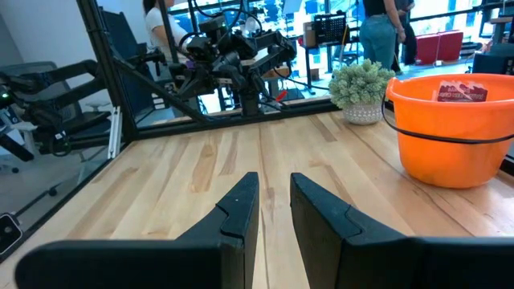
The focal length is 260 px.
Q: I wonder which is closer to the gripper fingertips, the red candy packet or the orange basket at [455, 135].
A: orange basket
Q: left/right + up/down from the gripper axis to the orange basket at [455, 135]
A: right: 8.9 inches, then down: 1.7 inches
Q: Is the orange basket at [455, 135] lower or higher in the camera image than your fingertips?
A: higher
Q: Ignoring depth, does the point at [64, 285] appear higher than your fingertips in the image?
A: no
